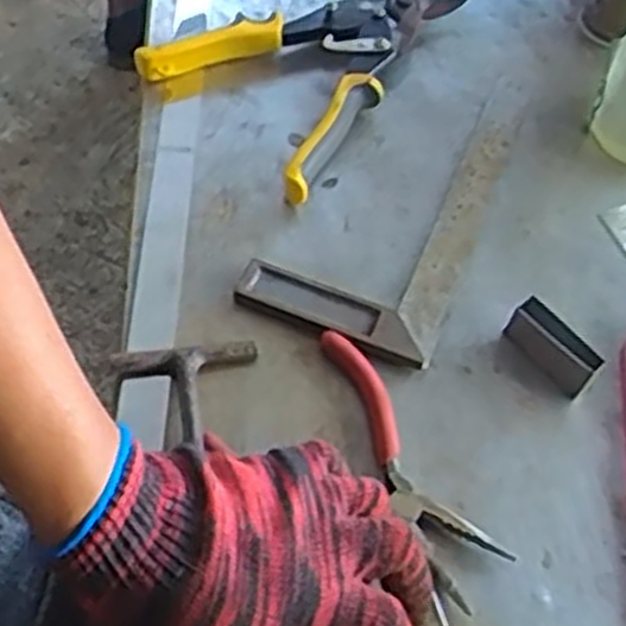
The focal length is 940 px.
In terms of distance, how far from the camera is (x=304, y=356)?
1.715 ft

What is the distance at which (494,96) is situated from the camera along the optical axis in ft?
2.162

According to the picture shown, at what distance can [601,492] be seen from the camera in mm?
499

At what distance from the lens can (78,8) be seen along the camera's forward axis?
5.809 ft

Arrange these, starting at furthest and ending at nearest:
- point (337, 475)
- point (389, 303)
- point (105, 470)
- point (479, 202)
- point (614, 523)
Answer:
1. point (479, 202)
2. point (389, 303)
3. point (614, 523)
4. point (337, 475)
5. point (105, 470)

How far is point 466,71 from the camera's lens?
668 mm

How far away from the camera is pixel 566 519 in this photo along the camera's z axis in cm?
49.0

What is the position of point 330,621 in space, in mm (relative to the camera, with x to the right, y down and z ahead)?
(7, 125, 394)

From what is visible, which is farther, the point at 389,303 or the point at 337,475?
the point at 389,303

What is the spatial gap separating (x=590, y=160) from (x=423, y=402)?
228 millimetres

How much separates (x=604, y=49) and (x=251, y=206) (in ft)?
0.951

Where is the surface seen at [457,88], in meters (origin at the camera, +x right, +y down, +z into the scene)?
(0.099, -0.155, 0.653)

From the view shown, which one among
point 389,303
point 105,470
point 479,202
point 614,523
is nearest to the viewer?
point 105,470

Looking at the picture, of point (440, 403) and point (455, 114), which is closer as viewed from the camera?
point (440, 403)

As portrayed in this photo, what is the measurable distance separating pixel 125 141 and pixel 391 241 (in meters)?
1.120

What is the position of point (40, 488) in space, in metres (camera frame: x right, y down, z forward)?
(-0.107, 0.069, 0.370)

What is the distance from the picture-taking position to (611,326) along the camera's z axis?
22.24 inches

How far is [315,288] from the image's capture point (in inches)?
21.34

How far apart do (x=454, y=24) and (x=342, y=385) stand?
1.055ft

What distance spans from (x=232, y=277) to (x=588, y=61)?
0.324 metres

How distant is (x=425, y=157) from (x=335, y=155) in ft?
0.192

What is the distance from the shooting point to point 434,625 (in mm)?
448

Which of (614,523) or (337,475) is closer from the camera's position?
(337,475)
